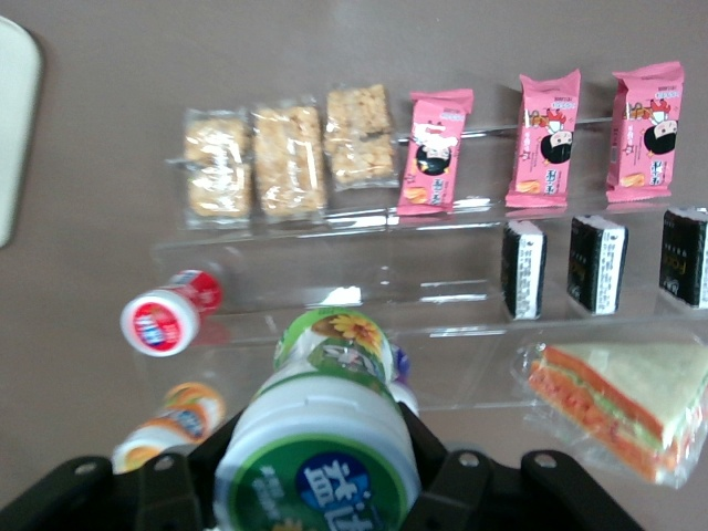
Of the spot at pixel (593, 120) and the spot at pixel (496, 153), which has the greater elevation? The spot at pixel (593, 120).
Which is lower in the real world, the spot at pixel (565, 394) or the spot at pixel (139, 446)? The spot at pixel (565, 394).
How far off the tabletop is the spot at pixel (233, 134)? Roughly 4.4 cm.
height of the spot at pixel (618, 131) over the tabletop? Roughly 5.0 cm.
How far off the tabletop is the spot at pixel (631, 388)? Roughly 20.9 cm.
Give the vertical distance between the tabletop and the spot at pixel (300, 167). Roughly 4.6 cm.
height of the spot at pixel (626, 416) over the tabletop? Roughly 21.9 cm.
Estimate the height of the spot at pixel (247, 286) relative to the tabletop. Roughly 0.0 cm.
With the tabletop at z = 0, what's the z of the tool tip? Roughly 34.7 cm.
